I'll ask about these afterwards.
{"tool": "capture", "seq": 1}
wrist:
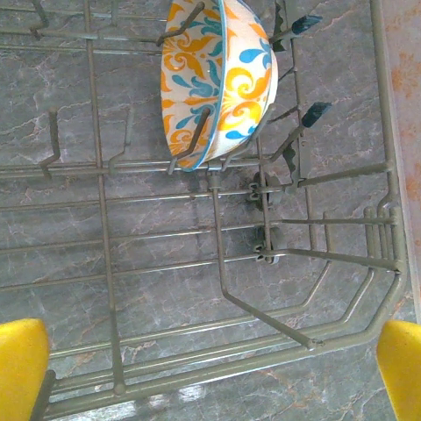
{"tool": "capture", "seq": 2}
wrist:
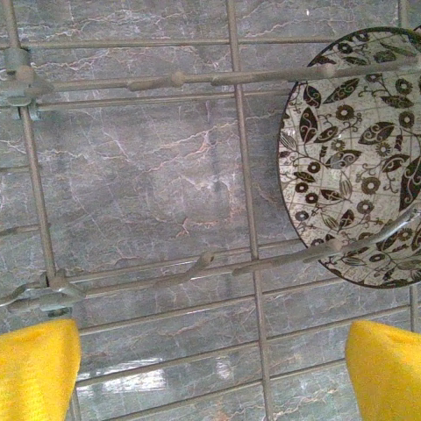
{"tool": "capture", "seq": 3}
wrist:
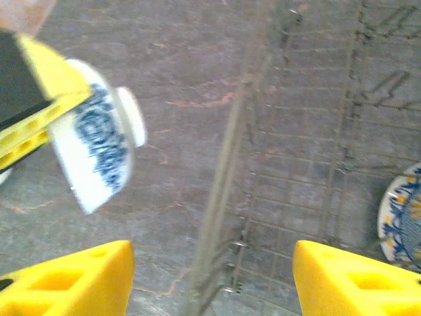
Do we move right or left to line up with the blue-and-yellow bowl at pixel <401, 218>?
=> Right.
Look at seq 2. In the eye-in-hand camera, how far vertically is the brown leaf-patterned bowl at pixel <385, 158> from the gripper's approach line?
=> Up by 0.5 inches.
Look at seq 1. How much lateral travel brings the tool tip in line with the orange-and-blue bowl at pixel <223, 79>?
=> Right by 0.2 inches.
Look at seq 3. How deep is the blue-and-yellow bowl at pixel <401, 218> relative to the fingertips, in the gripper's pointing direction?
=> Around 6.5 inches.
